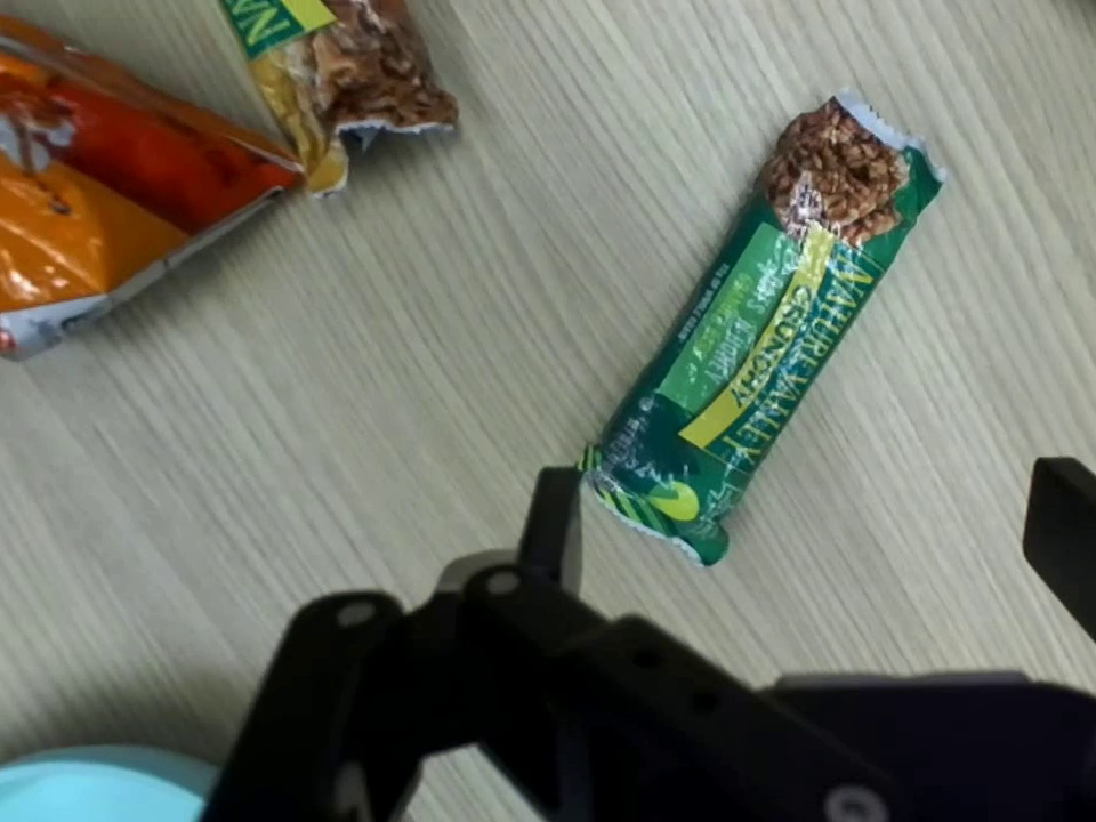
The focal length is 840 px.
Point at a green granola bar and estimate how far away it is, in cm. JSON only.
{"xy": [765, 330], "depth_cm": 21.9}
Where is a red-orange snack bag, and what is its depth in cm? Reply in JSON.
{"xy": [57, 206], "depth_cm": 18.5}
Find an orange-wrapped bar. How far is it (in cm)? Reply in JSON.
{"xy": [354, 70], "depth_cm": 20.6}
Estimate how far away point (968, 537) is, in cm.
25.9
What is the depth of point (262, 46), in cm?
20.3
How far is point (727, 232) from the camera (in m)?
0.224
